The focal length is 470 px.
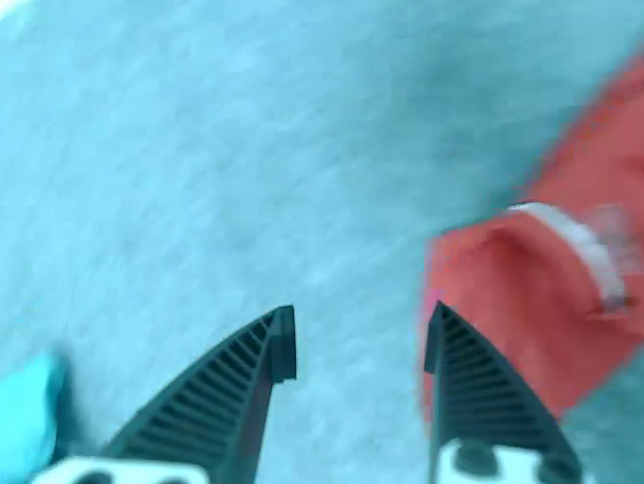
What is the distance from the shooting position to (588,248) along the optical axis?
0.723 feet

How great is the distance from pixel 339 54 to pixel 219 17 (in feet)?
0.27

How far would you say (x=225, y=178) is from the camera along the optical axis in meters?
0.29

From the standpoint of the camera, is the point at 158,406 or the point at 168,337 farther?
the point at 168,337

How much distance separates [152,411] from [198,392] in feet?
0.03

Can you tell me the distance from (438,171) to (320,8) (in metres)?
0.12

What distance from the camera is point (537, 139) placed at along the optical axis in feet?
0.82

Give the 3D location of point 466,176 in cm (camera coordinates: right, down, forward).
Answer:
(7.9, -3.6, 25.7)

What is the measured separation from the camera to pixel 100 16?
30.9cm

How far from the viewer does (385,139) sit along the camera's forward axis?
26.7 centimetres

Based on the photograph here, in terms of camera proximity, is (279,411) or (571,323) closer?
(571,323)

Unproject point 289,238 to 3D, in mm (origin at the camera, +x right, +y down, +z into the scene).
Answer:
(-19, -2, 279)

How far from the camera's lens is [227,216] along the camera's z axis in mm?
287

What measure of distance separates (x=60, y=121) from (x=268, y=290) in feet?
0.60

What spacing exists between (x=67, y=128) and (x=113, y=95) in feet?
0.13

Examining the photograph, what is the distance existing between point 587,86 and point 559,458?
0.743 ft

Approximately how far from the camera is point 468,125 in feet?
0.84

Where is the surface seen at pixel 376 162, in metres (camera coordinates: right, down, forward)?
(0.031, -0.045, 0.268)

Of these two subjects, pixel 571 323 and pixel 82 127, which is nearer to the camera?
pixel 571 323

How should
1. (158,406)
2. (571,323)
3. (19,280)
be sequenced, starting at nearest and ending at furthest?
(158,406)
(571,323)
(19,280)

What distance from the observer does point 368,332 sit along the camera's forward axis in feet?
0.88

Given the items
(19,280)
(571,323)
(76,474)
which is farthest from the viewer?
(19,280)

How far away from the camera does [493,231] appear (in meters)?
0.24
